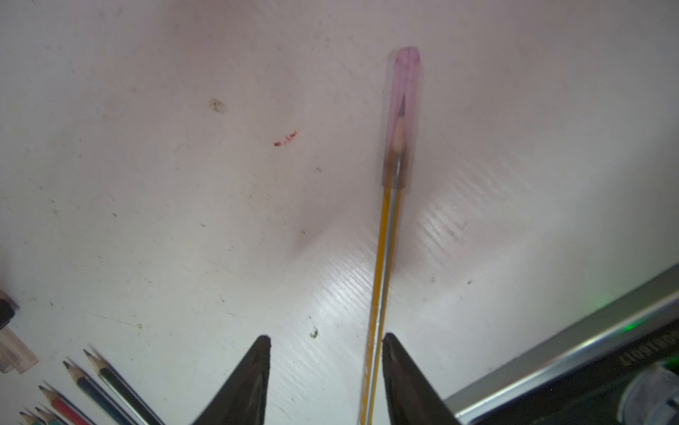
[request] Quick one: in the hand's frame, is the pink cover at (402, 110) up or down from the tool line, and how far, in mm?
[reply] Move the gripper 79 millimetres up.
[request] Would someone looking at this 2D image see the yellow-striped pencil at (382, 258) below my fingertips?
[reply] No.
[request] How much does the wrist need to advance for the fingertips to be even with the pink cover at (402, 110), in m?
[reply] Roughly 0.045 metres.
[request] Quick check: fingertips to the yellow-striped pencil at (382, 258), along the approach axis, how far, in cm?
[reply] The yellow-striped pencil at (382, 258): 3.5 centimetres.
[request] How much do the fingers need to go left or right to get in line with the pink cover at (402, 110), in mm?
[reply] It comes to 30 millimetres to the right.
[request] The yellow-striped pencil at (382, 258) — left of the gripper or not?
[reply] No
